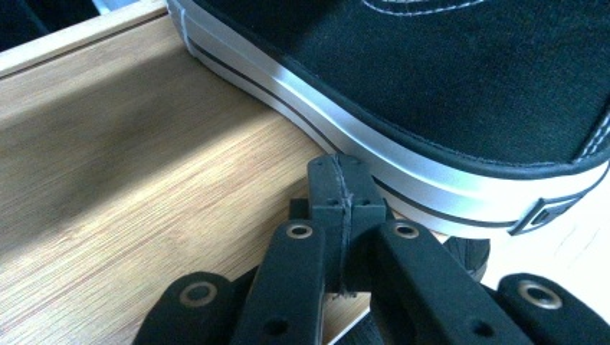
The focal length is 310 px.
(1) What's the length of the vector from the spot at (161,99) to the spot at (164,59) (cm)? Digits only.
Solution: 3.4
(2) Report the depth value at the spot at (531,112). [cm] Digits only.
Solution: 9.0
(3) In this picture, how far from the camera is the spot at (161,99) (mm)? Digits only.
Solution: 153
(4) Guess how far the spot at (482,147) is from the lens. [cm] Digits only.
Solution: 9.7
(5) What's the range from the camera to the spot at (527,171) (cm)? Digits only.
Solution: 9.4
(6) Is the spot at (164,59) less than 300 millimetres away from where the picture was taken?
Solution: yep
